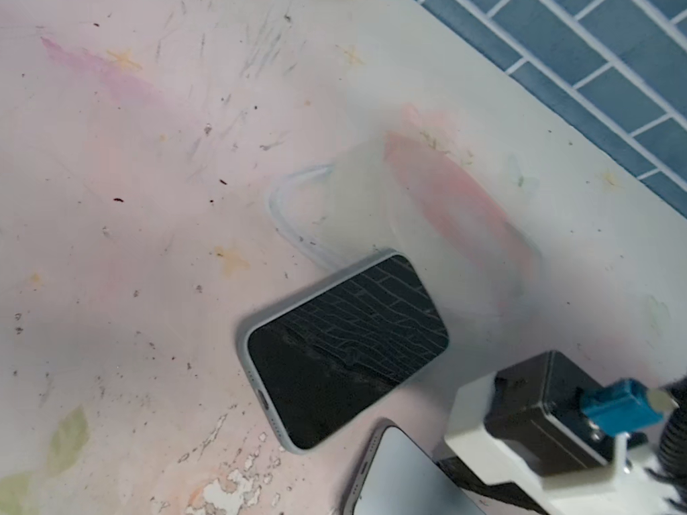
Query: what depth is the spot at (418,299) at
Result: 33.9 cm
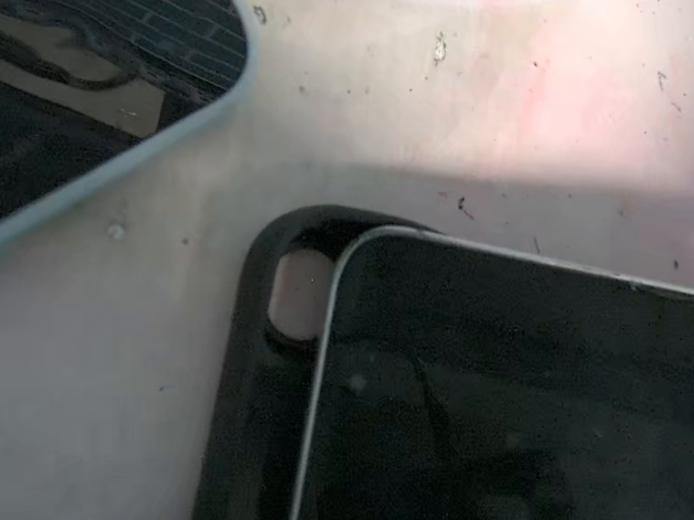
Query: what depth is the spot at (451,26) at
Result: 15.0 cm
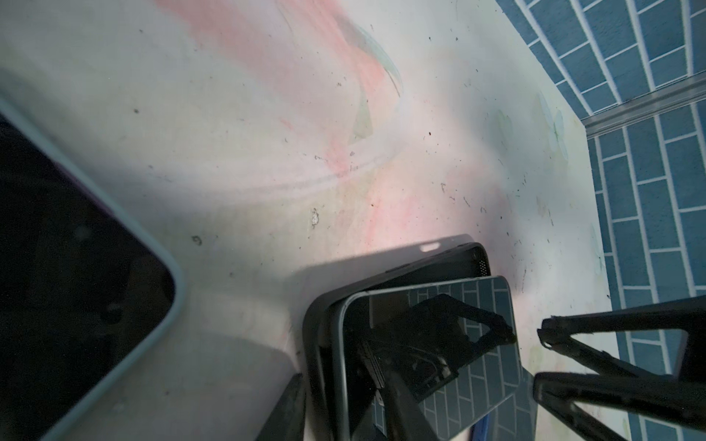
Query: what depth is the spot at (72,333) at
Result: 5.9 cm
